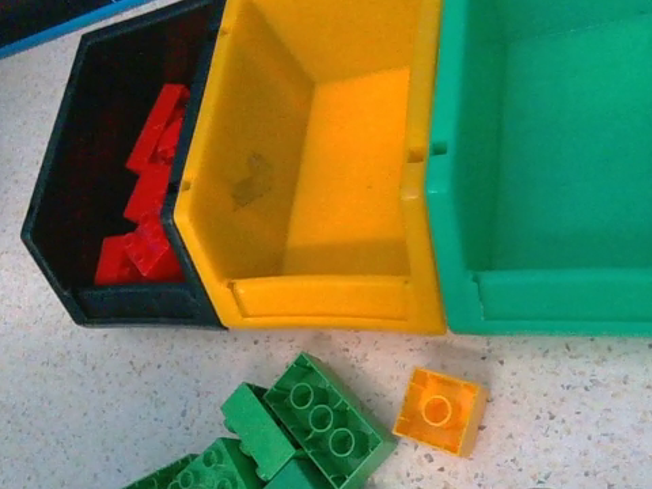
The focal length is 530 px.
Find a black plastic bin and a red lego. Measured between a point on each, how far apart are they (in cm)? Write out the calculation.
Black plastic bin: pixel (125, 63), depth ~ 34.0 cm
Red lego: pixel (173, 97), depth ~ 34.9 cm
Offset across the image ~ 3.3 cm
Depth offset = 34.9 - 34.0 = 0.9 cm
Distance = sqrt(offset across the image**2 + depth offset**2) = sqrt(3.3**2 + 0.9**2) = 3.4 cm
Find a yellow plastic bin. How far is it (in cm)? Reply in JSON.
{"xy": [303, 220], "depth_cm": 31.2}
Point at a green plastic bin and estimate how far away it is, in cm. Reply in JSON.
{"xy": [607, 179], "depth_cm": 24.2}
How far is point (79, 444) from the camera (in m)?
0.349
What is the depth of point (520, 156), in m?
0.263
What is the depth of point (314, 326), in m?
0.257
